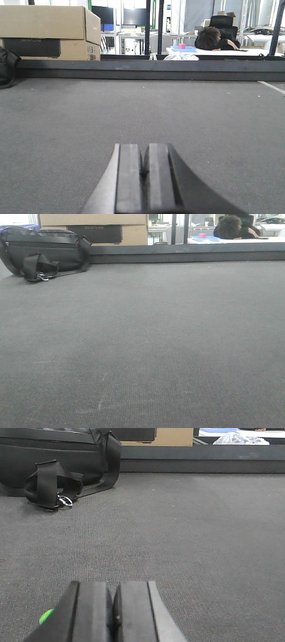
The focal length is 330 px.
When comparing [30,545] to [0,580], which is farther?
[30,545]

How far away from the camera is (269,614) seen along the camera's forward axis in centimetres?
38.2

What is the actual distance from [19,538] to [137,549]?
18.4cm

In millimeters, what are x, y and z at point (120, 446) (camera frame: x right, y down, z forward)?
(-52, -208, 770)

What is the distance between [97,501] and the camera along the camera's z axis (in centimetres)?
68.7

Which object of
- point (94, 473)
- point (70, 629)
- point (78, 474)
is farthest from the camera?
point (94, 473)

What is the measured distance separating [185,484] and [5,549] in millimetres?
501

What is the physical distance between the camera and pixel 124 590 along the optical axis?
106 millimetres

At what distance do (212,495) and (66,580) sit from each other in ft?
1.525

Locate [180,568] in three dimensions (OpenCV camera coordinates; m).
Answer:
(0.051, 0.044, 0.459)

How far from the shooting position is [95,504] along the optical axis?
26.33 inches

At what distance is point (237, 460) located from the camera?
37.66 inches

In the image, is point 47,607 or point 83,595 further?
point 47,607

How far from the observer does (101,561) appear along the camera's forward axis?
1.500 ft

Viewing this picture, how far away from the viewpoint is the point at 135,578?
1.398 feet

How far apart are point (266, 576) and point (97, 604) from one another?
0.396m

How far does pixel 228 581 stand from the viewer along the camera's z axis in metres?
0.436

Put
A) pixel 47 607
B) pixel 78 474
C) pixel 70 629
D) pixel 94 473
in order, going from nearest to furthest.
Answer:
pixel 70 629, pixel 47 607, pixel 78 474, pixel 94 473

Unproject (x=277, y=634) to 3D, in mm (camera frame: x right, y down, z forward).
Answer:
(130, 96, 353)

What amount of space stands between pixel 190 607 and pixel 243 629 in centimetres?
5.6

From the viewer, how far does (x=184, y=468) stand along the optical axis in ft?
3.077

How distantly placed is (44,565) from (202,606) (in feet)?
0.675

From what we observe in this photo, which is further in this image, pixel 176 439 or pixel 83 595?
pixel 176 439
